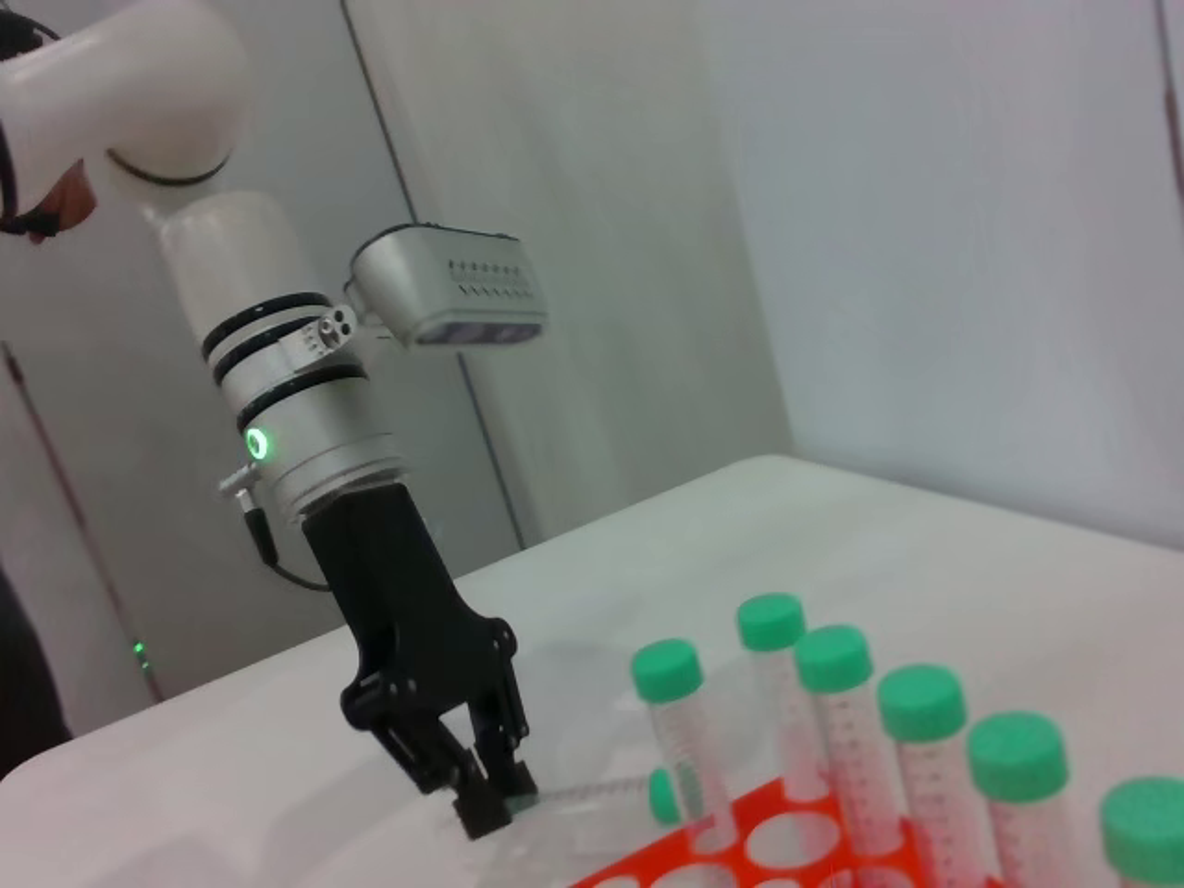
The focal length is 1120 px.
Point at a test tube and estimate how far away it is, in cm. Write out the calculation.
Location: (1018, 748)
Endpoints: (988, 805), (1063, 796)
Apparent size = sqrt((1063 - 988)**2 + (805 - 796)**2) = 76 px
Physical size ~ 1.6 cm
Distance = focal length * physical size / apparent size = 1120 * 1.6 / 76 = 23.6 cm
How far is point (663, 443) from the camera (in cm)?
137.8
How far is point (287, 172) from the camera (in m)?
1.73
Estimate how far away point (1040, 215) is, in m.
0.59
